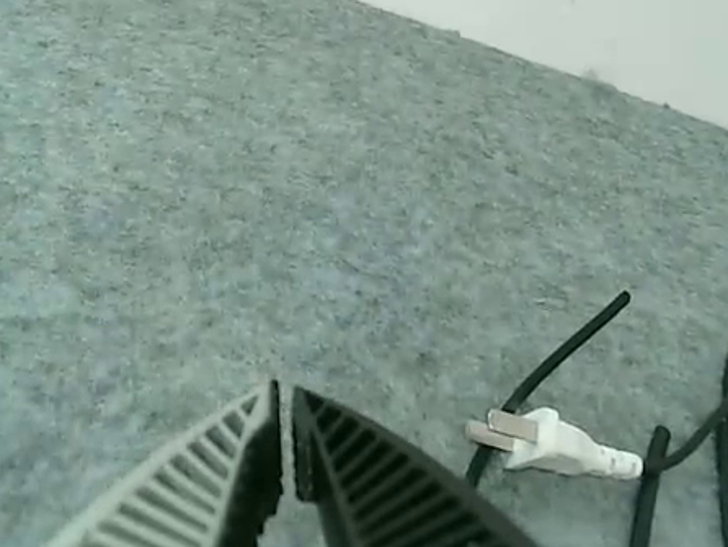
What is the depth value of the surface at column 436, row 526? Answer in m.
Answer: 0.093 m
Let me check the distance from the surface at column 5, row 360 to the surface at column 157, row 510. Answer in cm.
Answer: 13.0 cm
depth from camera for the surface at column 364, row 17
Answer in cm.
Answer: 39.3 cm
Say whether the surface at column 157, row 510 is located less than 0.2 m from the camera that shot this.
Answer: yes
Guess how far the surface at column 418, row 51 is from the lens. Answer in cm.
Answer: 38.5 cm
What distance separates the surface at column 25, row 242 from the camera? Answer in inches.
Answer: 9.1 in
